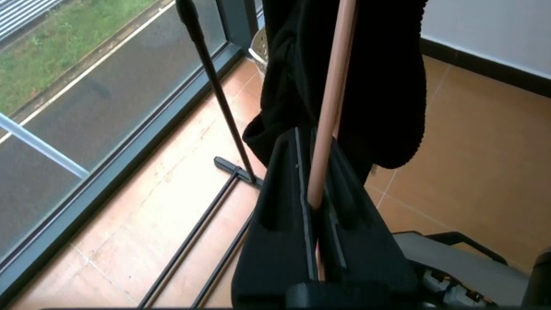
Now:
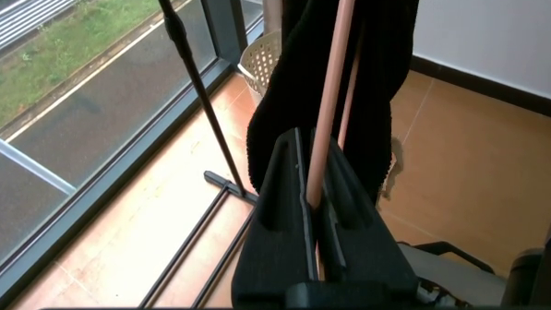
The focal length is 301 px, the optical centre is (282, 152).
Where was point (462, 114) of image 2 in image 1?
[479, 102]
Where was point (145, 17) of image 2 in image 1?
[154, 1]
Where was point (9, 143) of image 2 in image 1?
[23, 127]
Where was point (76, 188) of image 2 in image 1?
[89, 172]
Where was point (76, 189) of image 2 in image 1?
[89, 173]
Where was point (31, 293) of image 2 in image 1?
[48, 273]
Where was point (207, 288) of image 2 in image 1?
[216, 273]
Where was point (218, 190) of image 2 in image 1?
[228, 176]
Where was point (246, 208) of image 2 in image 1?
[256, 195]
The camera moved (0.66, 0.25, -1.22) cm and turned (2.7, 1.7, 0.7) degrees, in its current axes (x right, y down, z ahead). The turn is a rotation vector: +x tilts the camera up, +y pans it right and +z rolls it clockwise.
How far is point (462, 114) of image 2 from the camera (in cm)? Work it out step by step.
In image 1: (479, 102)
Lens distortion: small
Without the rotation = (479, 102) rotated by (-2.7, -1.7, -0.7) degrees = (465, 115)
Disparity in x = 465 − 462 = 3 px, too small to triangulate
Depth ≈ 144.9 cm
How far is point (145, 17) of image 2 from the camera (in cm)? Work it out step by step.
In image 1: (154, 1)
Lens distortion: small
Without the rotation = (154, 1) rotated by (-2.7, -1.7, -0.7) degrees = (145, 18)
Disparity in y = 18 − 17 = 1 px, too small to triangulate
Depth ≈ 117.6 cm
